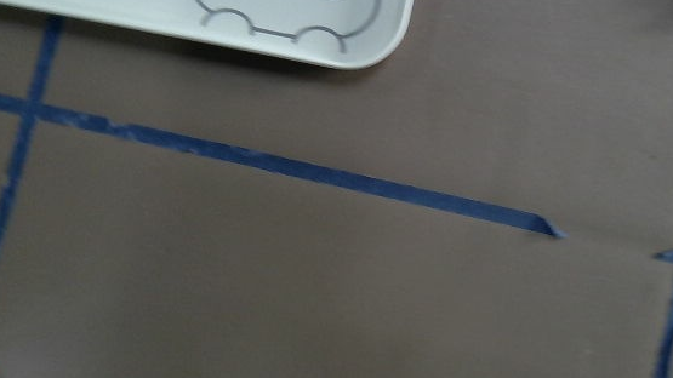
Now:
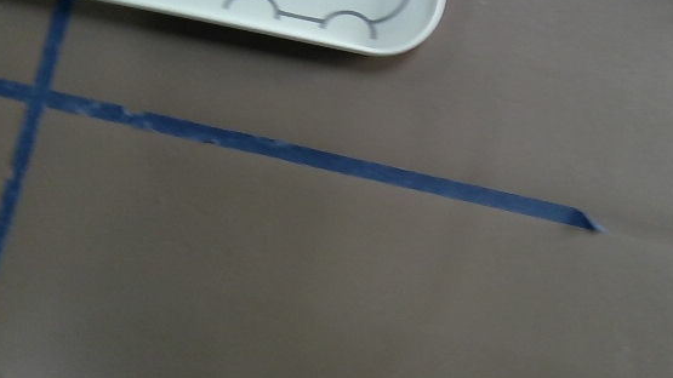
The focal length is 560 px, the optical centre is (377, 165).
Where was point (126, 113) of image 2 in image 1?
[111, 124]
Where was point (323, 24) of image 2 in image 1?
[294, 40]
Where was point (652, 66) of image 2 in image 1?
[615, 76]
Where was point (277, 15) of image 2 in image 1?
[251, 31]
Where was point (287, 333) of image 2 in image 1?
[261, 332]
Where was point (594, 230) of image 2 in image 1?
[556, 236]
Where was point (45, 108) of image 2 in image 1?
[37, 120]
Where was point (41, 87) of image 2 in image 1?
[34, 101]
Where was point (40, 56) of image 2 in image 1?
[33, 72]
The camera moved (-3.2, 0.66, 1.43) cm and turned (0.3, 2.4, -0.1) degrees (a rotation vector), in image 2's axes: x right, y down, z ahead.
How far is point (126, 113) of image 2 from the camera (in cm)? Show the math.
In image 1: (111, 124)
Lens distortion: small
With the camera's turn undone = (111, 124) rotated by (-0.3, -2.4, 0.1) degrees = (82, 126)
Disparity in x = 82 - 126 = -44 px
Pixels from centre = 82 - 377 = -295 px
Depth = (focal length × move right - pixels from centre × move ahead) / disparity = (560 × (-3.2) - (-295) × 1.43) / (-44) = (-1792 - (-421.85)) / (-44) = -1370.15 / (-44) = 31.1 cm
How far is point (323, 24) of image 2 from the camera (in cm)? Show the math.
In image 1: (294, 40)
Lens distortion: small
With the camera's turn undone = (294, 40) rotated by (-0.3, -2.4, 0.1) degrees = (270, 42)
Disparity in x = 270 - 323 = -53 px
Pixels from centre = 270 - 377 = -107 px
Depth = (focal length × move right - pixels from centre × move ahead) / disparity = (560 × (-3.2) - (-107) × 1.43) / (-53) = (-1792 - (-153.01)) / (-53) = -1638.99 / (-53) = 30.9 cm
